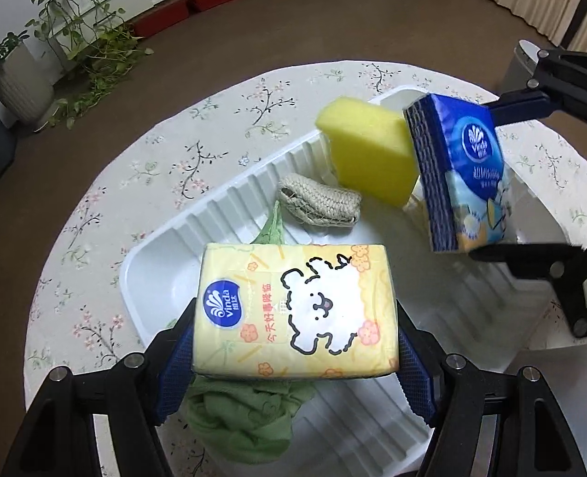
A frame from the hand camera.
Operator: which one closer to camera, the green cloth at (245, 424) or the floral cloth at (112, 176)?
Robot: The green cloth is nearer.
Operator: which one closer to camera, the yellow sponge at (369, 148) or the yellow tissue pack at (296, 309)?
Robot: The yellow tissue pack is nearer.
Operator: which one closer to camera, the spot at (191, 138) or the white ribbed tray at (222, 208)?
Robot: The white ribbed tray at (222, 208) is nearer.
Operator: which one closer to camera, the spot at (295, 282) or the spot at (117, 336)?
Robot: The spot at (295, 282) is nearer.
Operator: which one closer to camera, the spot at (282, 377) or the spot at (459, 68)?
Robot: The spot at (282, 377) is nearer.
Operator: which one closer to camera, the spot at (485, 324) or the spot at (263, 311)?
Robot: The spot at (263, 311) is nearer.
